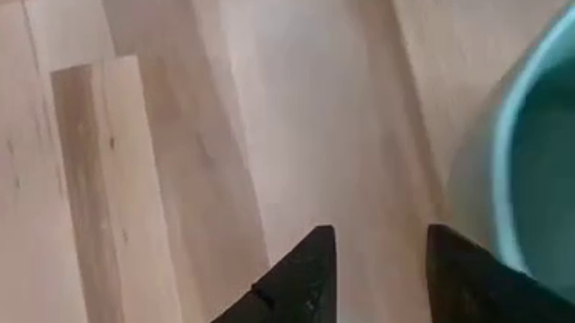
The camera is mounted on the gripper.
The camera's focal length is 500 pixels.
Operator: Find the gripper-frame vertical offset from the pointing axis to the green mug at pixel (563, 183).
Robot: down: 25 millimetres
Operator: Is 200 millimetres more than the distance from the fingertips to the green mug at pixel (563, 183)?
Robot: yes
